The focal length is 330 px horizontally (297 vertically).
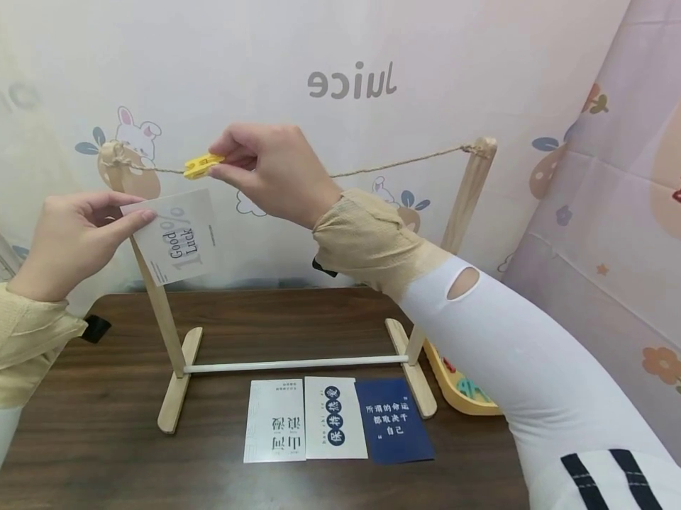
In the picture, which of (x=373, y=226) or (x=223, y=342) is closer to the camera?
(x=373, y=226)

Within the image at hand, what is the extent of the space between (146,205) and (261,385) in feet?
1.351

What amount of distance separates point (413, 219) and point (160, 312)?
1.772 feet

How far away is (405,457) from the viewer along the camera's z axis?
51.1 centimetres

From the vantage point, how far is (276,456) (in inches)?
19.27

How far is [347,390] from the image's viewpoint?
1.929 ft

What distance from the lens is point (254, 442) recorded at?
502 millimetres

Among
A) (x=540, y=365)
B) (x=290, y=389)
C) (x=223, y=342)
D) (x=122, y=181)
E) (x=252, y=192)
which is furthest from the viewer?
(x=223, y=342)

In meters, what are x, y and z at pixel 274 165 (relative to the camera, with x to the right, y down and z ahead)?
(-0.054, -0.080, 0.263)

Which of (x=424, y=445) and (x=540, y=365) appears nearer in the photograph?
(x=540, y=365)

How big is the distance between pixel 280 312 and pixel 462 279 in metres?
0.543

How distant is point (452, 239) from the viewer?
17.71 inches

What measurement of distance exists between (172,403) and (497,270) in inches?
29.79

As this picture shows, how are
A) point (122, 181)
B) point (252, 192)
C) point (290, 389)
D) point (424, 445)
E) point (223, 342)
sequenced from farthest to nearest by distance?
point (223, 342)
point (290, 389)
point (424, 445)
point (122, 181)
point (252, 192)

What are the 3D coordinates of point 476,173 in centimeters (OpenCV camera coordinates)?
(14.9, -10.1, 38.8)

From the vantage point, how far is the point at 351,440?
0.520 m

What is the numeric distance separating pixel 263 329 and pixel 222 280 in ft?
0.727

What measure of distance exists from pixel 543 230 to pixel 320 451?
623 mm

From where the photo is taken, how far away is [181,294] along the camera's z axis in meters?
0.776

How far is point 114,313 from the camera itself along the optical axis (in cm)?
71.1

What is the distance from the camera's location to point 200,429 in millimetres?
508

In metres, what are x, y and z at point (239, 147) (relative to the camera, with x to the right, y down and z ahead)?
(-0.093, -0.110, 0.296)

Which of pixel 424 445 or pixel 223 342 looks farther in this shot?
pixel 223 342
